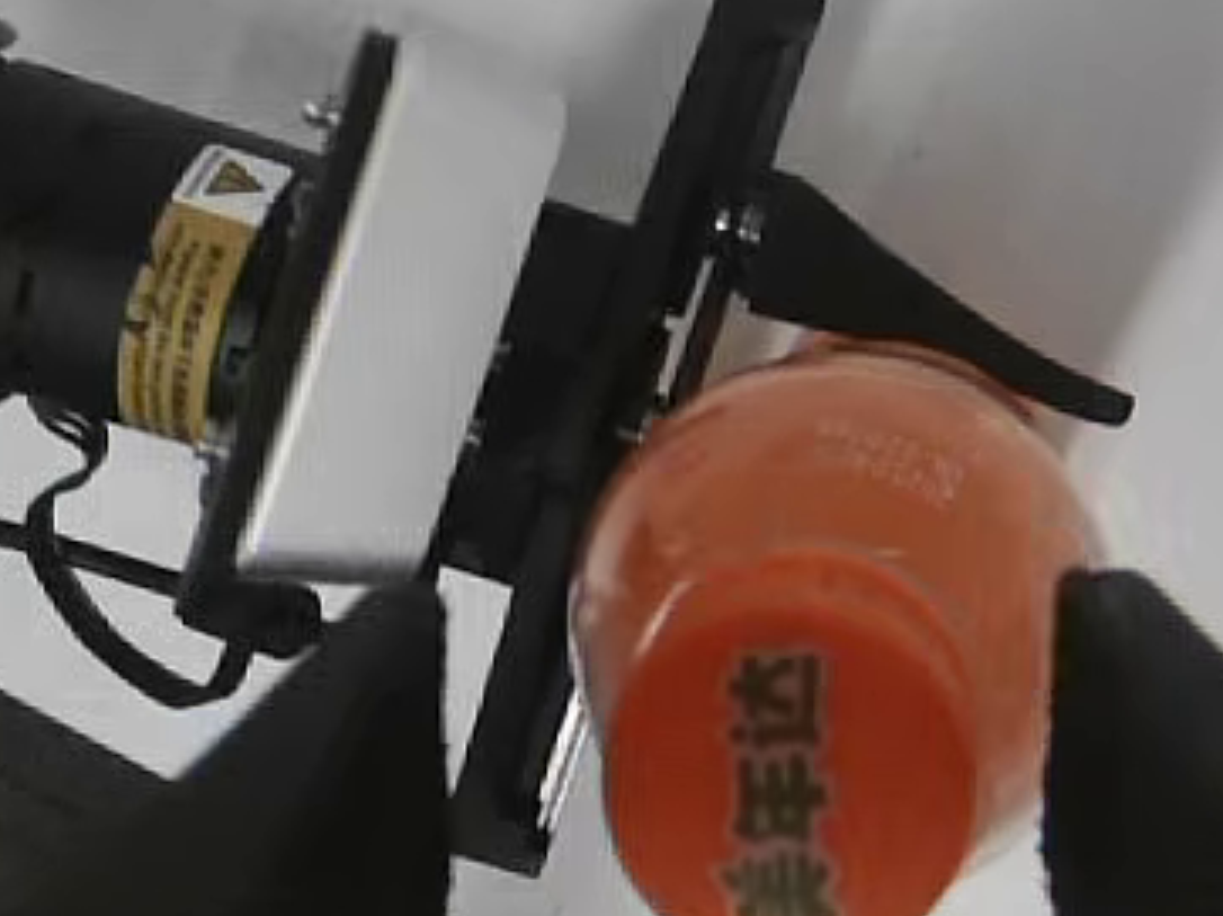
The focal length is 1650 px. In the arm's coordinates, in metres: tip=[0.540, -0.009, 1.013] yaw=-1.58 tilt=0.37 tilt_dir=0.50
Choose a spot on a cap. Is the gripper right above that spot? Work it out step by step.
Cap: at (785, 768)
Spot straight below the gripper: (752, 705)
Offset right in the picture: about 0.002 m
Offset up in the picture: about -0.005 m
Picture right, in the arm's axes = (cos(yaw), sin(yaw)) = (cos(-1.58), sin(-1.58)) = (-0.009, -1.000)
Picture up, in the arm's axes = (-sin(yaw), cos(yaw)) = (1.000, -0.009)
Move = offset right * picture right + offset up * picture up = 0.002 * (-0.009, -1.000) + (-0.005) * (1.000, -0.009) = (-0.005, -0.002) m
Target = tip + move = (0.540, -0.009) + (-0.005, -0.002) = (0.535, -0.011) m
Length of the move = sqrt((-0.005)^2 + (-0.002)^2) = 0.005 m
Lined up (within 0.02 m)? 0.005 < 0.02, so yes
